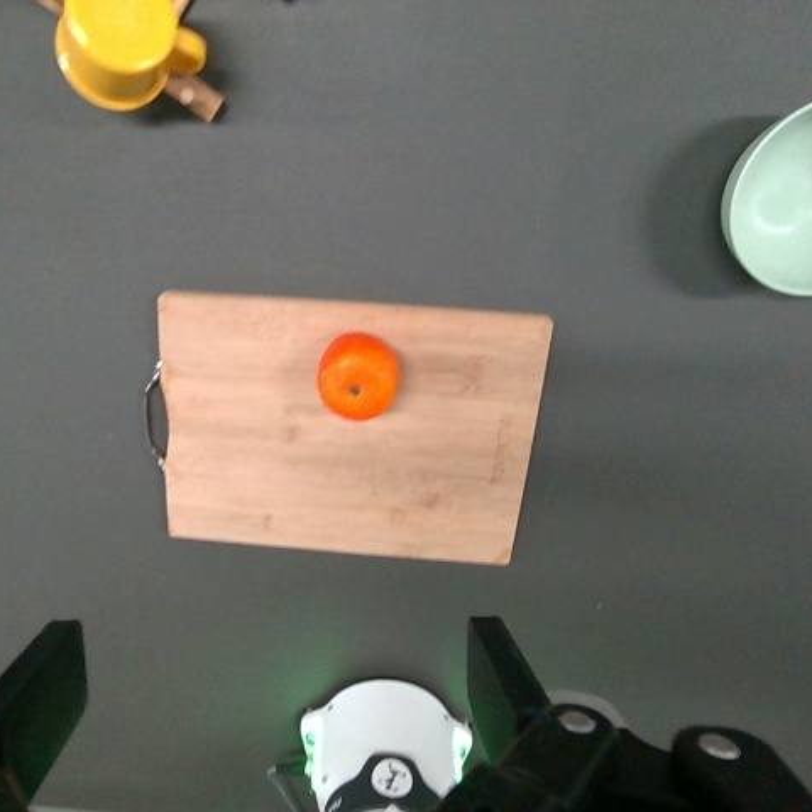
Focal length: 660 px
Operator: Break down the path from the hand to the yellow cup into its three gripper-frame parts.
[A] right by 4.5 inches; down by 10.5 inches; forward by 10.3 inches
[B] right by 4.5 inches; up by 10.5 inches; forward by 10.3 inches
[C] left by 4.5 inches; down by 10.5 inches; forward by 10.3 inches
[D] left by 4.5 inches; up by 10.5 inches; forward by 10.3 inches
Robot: D
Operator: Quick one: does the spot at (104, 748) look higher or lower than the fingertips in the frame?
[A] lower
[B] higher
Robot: A
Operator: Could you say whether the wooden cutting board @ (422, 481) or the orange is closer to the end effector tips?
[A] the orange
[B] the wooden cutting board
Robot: A
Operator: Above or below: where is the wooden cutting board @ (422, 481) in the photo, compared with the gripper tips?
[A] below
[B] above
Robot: B
